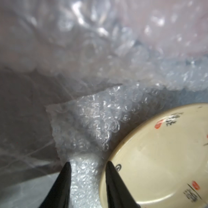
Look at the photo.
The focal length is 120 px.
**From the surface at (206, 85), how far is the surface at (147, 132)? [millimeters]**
74 millimeters

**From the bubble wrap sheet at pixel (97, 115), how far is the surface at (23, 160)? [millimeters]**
58 millimeters

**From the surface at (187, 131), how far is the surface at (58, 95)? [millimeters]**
123 millimeters

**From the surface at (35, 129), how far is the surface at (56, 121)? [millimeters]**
13 millimeters

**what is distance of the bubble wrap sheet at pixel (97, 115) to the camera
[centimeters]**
8.8 centimeters

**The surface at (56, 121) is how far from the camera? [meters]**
0.073 meters

